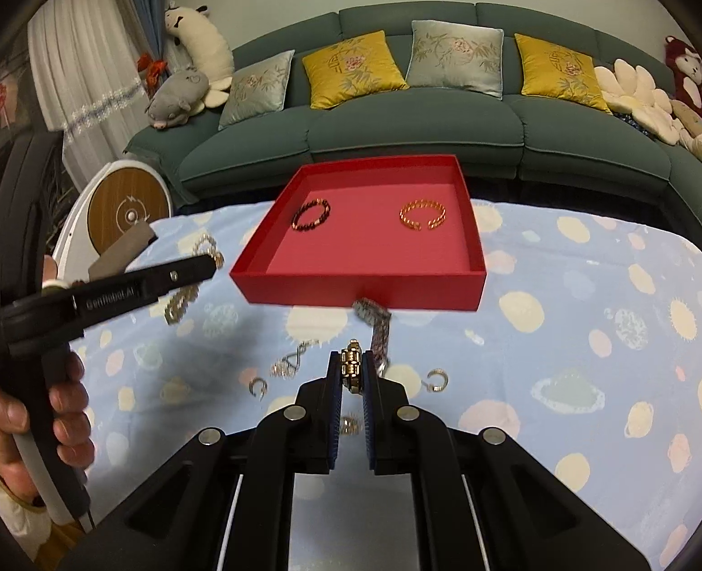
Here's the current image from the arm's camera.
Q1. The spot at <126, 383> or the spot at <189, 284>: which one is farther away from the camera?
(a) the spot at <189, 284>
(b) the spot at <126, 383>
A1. (b)

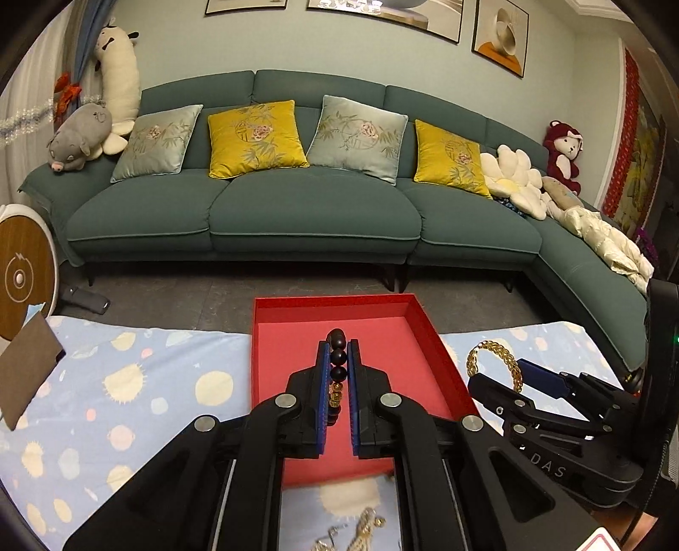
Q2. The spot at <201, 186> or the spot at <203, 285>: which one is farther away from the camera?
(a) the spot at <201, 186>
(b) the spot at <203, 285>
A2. (b)

